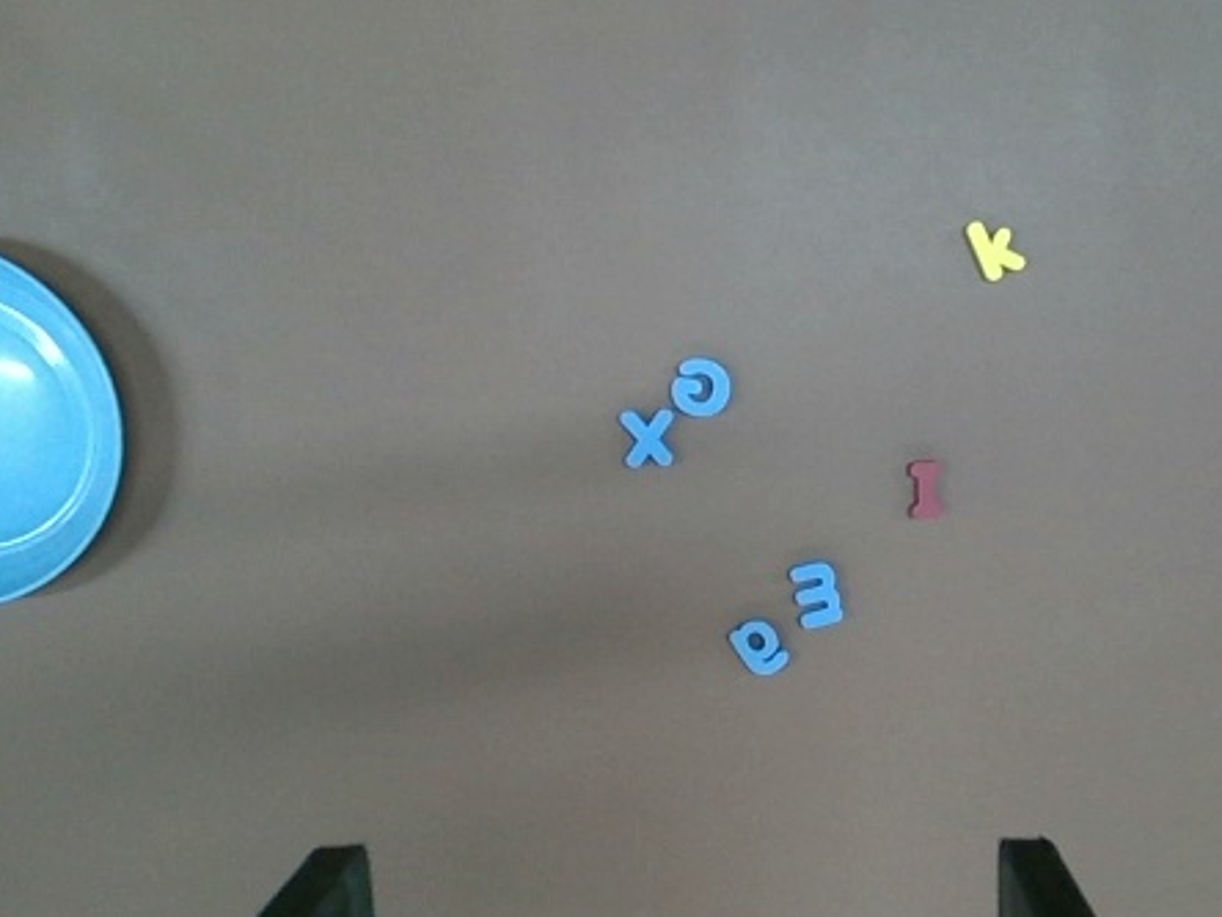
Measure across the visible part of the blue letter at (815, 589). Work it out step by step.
Physical size ≈ 3.9 cm
Edge pixels: (809, 563), (825, 627)
Apparent size = √((825 − 809)² + (627 − 563)²) = 66 px
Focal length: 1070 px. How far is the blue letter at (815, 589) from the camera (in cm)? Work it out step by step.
Distance from the camera = focal length × physical size / apparent size = 1070 × 3.9 / 66 = 63.2 cm
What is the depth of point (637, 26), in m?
0.560
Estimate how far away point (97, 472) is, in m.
0.575
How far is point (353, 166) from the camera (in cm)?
56.8
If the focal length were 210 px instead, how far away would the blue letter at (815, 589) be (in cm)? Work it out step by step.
Distance from the camera = focal length × physical size / apparent size = 210 × 3.9 / 66 = 12.4 cm
